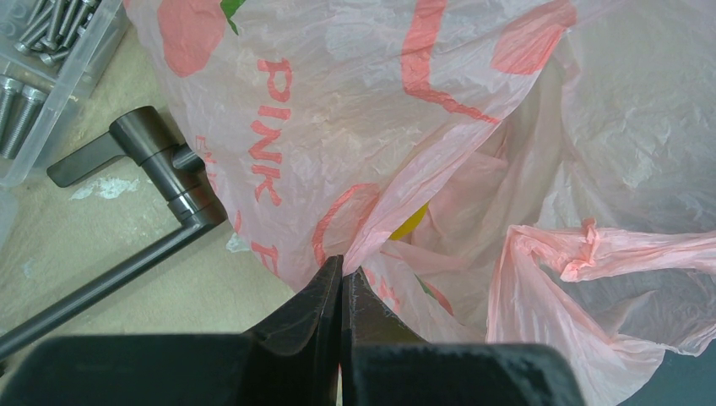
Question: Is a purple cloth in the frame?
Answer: no

